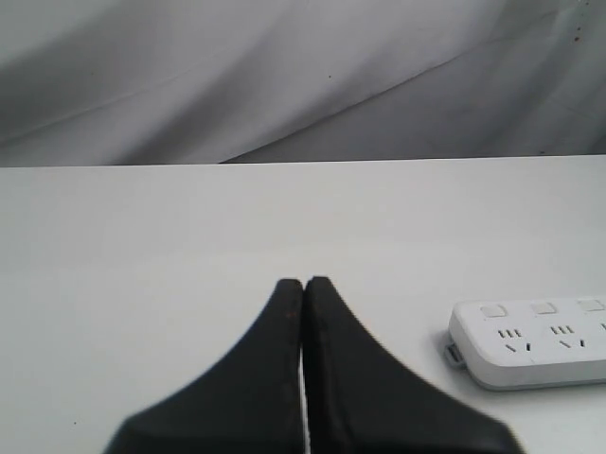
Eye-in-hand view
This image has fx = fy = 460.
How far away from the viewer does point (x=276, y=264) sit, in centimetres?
46.9 cm
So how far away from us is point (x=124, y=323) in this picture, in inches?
15.5 in
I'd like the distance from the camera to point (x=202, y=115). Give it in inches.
35.0 in
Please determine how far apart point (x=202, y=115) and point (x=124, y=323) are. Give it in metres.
0.566 m
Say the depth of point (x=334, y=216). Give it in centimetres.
55.7 cm
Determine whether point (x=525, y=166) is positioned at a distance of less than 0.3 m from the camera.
no
